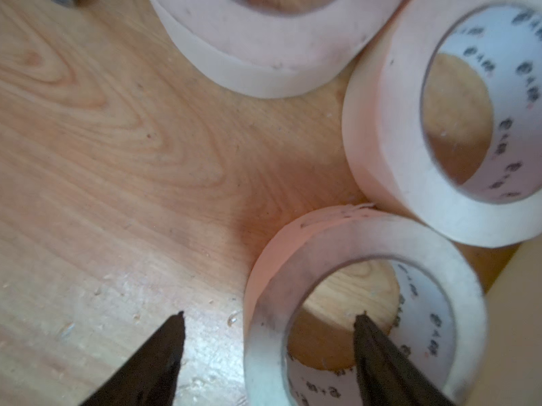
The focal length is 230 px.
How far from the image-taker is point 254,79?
0.317ft

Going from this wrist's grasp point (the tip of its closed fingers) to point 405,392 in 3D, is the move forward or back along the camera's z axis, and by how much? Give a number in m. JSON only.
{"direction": "back", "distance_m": 0.033}

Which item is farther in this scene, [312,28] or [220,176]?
[220,176]

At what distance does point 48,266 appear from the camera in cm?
11.4

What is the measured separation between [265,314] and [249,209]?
0.166ft

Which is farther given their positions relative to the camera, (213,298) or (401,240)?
(213,298)

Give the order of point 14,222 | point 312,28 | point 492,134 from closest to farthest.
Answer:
point 312,28
point 14,222
point 492,134

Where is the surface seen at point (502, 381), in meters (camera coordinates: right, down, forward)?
(0.105, 0.076, 0.108)

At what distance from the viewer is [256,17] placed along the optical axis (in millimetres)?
83

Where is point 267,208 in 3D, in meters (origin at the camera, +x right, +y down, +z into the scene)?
(-0.002, 0.003, 0.126)

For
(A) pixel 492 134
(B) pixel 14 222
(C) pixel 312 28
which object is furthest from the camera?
(A) pixel 492 134

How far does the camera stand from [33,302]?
11.5cm

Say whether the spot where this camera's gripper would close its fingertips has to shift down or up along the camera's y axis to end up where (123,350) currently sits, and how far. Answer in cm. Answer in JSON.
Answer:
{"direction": "down", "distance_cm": 2.7}

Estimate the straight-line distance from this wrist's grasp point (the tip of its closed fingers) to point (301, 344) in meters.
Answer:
0.054

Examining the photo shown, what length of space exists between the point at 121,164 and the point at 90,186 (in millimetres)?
19

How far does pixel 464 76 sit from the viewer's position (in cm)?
13.4

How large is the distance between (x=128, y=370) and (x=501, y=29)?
0.652 ft

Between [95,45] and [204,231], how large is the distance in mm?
101

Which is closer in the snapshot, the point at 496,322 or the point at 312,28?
the point at 312,28

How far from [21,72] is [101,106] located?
0.038 meters

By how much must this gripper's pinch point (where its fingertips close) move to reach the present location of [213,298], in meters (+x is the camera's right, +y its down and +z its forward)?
(-0.030, 0.001, 0.030)

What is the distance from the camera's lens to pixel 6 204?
0.109 metres

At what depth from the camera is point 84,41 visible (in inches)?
4.18

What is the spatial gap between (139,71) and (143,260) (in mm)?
91

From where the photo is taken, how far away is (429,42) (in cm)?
9.3

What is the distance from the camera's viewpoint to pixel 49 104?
107 mm

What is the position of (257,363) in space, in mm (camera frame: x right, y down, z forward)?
(-6, 63, 96)
